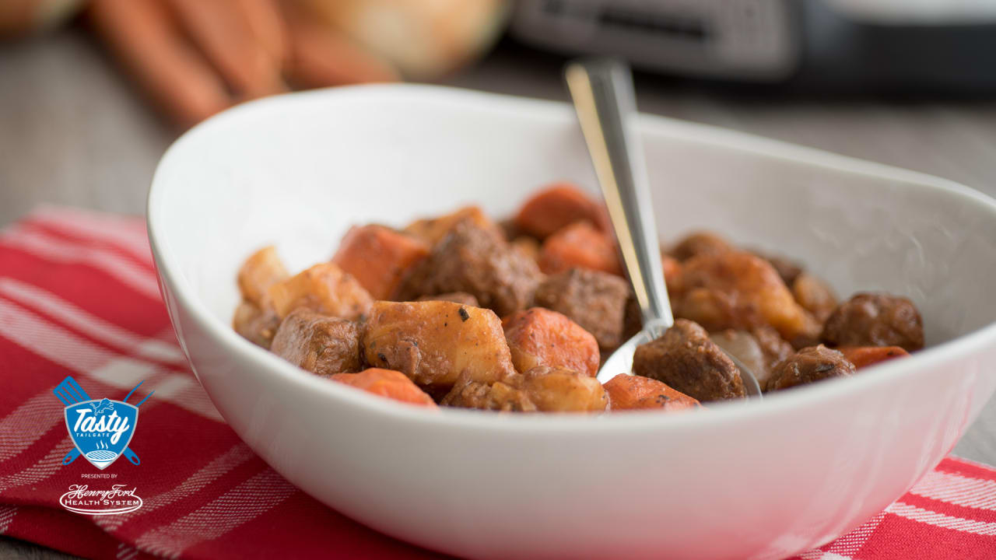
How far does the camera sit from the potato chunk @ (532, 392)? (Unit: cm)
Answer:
38.5 centimetres.
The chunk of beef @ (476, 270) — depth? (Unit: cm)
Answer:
It's 47.7 centimetres away.
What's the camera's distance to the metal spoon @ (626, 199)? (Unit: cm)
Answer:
About 52.3 centimetres from the camera.
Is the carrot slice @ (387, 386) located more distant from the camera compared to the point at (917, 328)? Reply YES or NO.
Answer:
NO.
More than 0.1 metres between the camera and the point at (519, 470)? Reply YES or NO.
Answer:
YES.
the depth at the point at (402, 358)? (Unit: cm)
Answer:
Somewhere near 40.7 centimetres.
